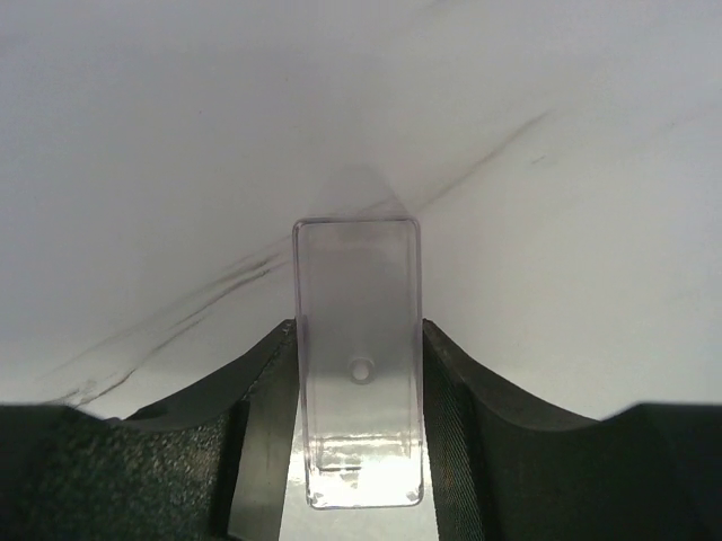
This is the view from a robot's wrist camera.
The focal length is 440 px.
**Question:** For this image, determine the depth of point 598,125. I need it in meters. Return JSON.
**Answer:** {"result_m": 0.146}

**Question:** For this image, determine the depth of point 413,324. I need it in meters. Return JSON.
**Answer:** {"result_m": 0.138}

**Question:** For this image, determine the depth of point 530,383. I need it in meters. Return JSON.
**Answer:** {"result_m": 0.159}

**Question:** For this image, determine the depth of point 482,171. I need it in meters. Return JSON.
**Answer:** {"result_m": 0.147}

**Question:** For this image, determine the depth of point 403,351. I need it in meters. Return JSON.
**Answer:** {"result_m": 0.139}

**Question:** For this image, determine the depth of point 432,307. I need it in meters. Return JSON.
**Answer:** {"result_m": 0.154}

